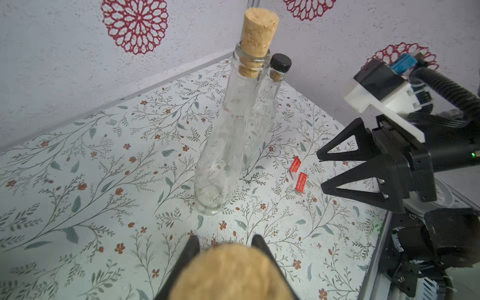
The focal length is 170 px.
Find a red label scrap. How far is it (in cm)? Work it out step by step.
Pixel: (302, 177)
Opposite edges: (298, 191), (304, 173)
Size in pixels = sqrt((304 - 298)^2 + (191 - 173)^2) = 19 px
Physical size: about 5.2 cm
Distance from the camera = focal length * physical size / size in pixels = 170 * 5.2 / 19 = 46.5 cm
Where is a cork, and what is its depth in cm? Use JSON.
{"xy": [260, 20], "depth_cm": 10.0}
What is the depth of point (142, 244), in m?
0.313
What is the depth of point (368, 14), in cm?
47.6
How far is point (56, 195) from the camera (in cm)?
33.0
